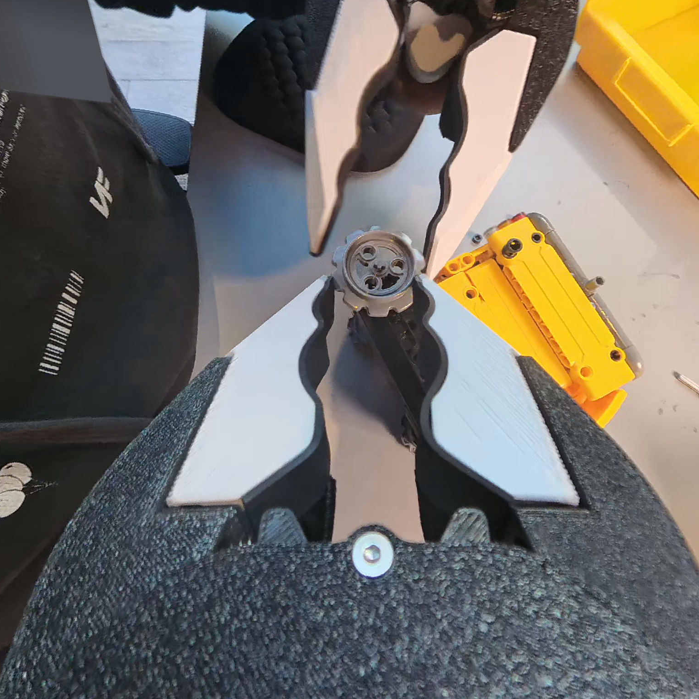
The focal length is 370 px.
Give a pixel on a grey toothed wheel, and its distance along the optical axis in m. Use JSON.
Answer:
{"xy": [377, 274], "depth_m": 0.150}

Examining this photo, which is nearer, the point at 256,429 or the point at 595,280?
the point at 256,429

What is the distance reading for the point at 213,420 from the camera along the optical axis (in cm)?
8.0

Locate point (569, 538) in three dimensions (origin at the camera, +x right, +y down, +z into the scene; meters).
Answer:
(0.034, 0.029, 0.057)

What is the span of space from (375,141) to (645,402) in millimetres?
293

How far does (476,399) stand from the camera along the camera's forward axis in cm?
8.1

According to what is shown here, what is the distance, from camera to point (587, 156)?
11.99 inches

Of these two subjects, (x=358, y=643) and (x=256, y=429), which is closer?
(x=358, y=643)

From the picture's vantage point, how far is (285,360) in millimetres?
94

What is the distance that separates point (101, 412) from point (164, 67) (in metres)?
1.413

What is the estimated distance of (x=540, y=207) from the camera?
11.65 inches

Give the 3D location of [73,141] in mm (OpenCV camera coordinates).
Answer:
(-148, -114, 202)

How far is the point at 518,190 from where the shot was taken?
299mm

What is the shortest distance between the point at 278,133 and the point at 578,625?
1.139 ft

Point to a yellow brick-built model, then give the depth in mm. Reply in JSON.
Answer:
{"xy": [556, 319], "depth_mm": 162}

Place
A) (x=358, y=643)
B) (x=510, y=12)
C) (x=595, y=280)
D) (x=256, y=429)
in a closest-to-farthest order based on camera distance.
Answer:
1. (x=358, y=643)
2. (x=256, y=429)
3. (x=510, y=12)
4. (x=595, y=280)

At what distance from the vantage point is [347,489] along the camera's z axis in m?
0.258

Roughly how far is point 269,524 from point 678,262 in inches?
14.88

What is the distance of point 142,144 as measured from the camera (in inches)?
10.18

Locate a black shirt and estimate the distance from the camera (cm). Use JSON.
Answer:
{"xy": [33, 257], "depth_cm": 18.0}
